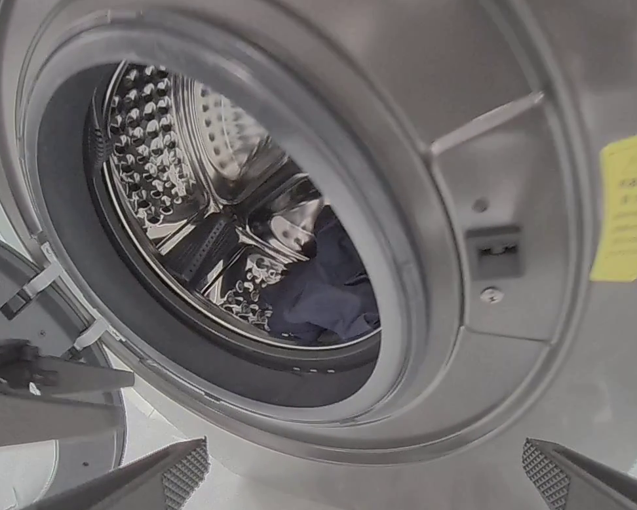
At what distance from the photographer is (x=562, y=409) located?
0.484 feet

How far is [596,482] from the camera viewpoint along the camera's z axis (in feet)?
0.171

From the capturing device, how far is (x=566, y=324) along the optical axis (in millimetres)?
118

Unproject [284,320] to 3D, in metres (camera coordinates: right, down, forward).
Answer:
(-0.038, 0.073, 0.376)

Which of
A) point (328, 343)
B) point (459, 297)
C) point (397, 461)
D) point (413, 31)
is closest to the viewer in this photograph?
point (413, 31)

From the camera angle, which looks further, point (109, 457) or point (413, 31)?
point (109, 457)

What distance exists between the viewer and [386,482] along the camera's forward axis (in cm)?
31.0

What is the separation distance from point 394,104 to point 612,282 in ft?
0.335

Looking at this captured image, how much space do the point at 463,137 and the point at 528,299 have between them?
72 mm

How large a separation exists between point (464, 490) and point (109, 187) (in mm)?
442

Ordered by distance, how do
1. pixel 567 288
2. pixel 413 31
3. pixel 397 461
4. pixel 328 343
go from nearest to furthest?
pixel 413 31, pixel 567 288, pixel 397 461, pixel 328 343

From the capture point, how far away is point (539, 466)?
0.076 meters

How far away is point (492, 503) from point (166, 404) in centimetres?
41.1

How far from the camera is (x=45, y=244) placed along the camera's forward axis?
0.287 meters

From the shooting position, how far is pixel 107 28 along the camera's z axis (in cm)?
12.2

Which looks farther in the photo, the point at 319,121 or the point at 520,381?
the point at 520,381

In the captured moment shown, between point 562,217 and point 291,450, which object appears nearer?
point 562,217

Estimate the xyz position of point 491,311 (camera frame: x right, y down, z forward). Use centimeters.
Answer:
(7.5, 2.4, 13.5)

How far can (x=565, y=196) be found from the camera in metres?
0.092

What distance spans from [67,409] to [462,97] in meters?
0.291

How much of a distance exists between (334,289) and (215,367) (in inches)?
6.05

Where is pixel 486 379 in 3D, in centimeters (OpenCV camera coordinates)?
(9.0, 6.7, 16.2)

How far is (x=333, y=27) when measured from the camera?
0.310 feet
